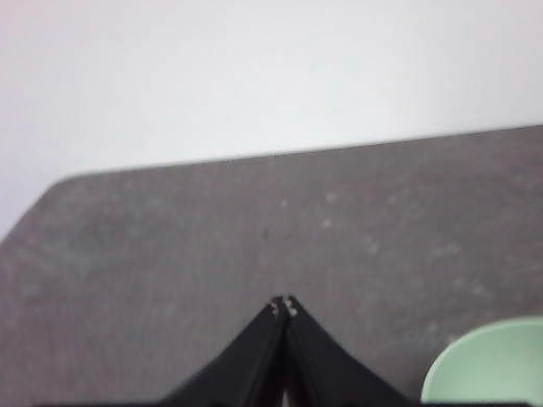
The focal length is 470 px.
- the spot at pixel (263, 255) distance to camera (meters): 0.544
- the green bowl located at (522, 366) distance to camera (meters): 0.306
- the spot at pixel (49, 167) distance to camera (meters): 0.844
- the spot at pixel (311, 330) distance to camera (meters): 0.108
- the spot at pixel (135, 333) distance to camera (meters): 0.445
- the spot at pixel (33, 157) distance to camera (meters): 0.834
